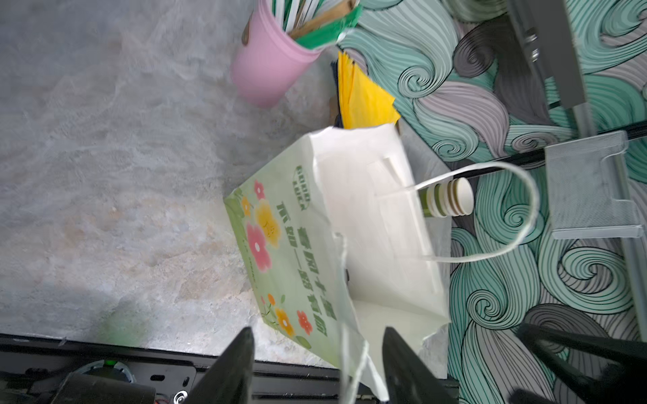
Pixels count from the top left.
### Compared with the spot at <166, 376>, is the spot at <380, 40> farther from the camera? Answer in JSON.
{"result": true}

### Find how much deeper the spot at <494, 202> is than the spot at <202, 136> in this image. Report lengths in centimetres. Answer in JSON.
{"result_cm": 48.5}

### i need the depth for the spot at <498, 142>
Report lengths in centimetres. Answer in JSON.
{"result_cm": 82.1}

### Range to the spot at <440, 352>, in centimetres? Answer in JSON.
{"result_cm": 70.5}

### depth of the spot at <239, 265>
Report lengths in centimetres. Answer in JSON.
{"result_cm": 37.8}

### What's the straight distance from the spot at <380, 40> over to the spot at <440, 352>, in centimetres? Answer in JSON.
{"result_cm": 88.0}

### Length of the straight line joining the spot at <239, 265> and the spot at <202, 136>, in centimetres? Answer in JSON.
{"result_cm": 20.8}

